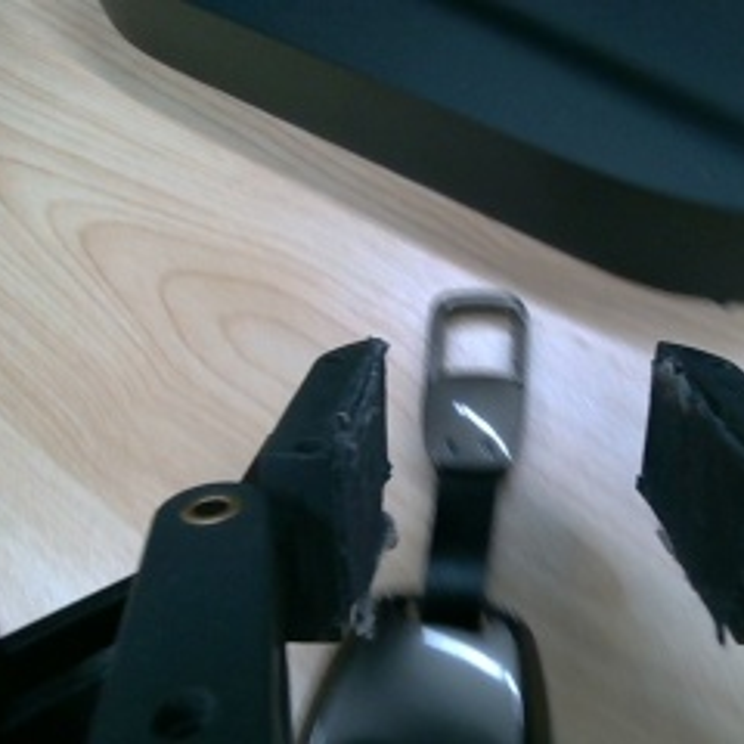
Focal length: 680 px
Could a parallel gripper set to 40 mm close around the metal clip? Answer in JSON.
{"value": true}
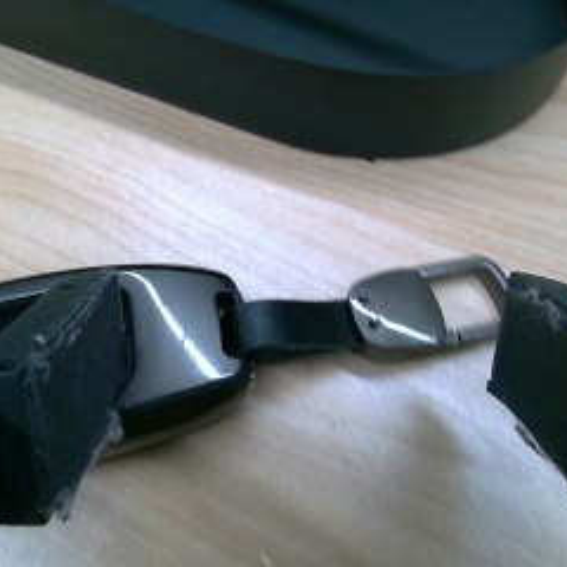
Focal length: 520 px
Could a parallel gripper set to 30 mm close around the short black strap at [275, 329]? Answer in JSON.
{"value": true}
